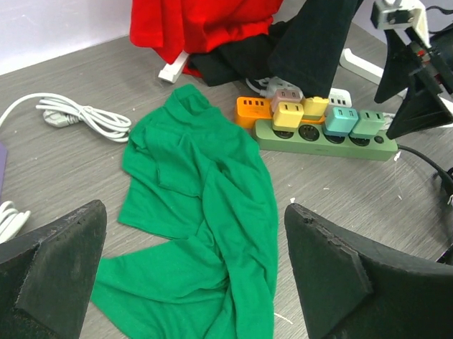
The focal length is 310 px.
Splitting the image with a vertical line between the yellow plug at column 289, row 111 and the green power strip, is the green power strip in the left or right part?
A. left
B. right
B.
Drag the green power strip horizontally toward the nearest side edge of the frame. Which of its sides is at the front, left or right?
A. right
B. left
A.
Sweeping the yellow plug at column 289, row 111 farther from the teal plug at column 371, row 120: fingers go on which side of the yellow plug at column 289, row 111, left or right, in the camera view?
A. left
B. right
B.
